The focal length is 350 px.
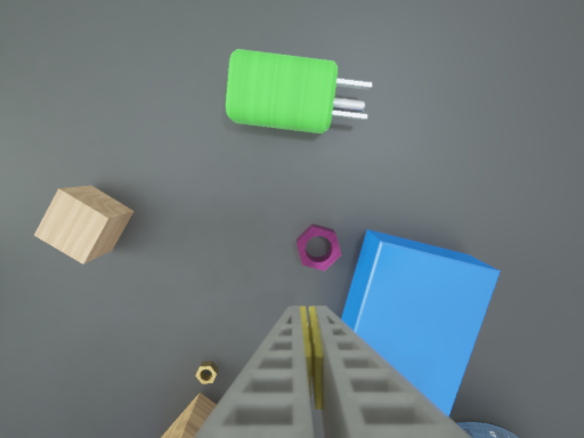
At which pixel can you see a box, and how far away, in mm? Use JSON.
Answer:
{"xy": [420, 309], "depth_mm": 150}

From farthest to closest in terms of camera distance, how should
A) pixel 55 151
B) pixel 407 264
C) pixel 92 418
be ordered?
pixel 92 418
pixel 55 151
pixel 407 264

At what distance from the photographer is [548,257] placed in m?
0.18

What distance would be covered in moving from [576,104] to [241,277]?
18.1 cm

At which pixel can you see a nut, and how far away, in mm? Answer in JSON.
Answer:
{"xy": [204, 376], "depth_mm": 185}

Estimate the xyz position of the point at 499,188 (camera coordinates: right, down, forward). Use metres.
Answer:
(0.101, -0.015, 0.171)

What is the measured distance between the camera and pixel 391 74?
0.16 metres

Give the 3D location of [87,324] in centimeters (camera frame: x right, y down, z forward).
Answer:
(-10.8, 5.6, 18.4)

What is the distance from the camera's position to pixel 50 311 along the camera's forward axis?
18.3cm

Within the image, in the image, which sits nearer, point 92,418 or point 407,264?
point 407,264

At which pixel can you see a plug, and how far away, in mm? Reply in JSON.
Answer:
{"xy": [288, 91], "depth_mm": 140}

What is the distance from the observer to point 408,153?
16.9 cm

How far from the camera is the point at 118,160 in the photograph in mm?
171

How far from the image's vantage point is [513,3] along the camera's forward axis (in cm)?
15.8

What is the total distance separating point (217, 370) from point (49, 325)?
91 millimetres

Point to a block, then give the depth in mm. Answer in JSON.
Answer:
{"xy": [83, 222], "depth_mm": 151}

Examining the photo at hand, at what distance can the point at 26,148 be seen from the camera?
170 mm

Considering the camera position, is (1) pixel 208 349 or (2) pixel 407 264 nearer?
(2) pixel 407 264

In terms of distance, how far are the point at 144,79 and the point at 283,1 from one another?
7.4cm

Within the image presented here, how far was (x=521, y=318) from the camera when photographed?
7.12 inches

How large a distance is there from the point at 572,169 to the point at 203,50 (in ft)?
0.61
